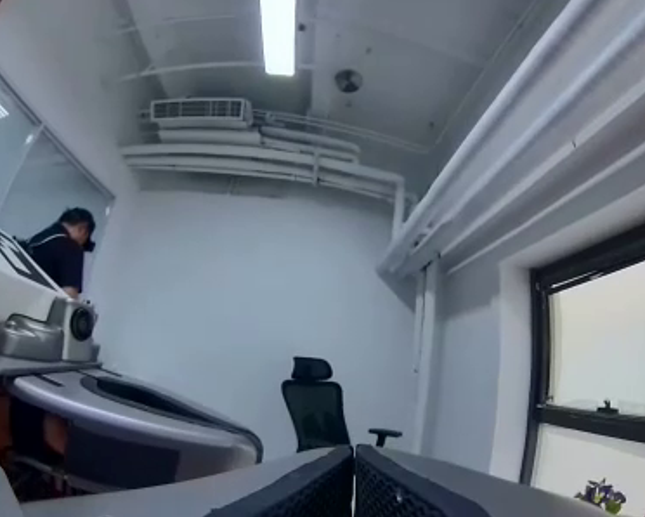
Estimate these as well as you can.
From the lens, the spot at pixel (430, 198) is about 136 cm away.
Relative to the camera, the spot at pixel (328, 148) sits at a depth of 239 cm.
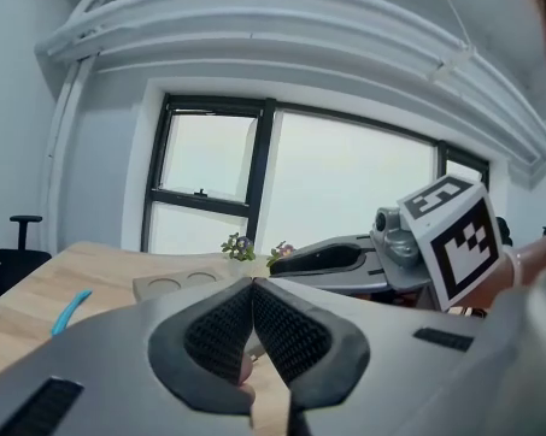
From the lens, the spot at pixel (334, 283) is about 14 cm away.
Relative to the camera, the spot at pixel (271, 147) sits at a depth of 133 cm.
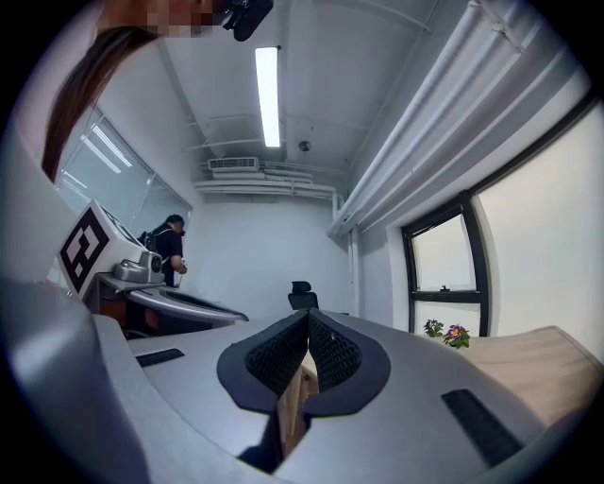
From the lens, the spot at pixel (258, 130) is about 195 cm away.
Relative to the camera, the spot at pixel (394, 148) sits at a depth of 82 cm.
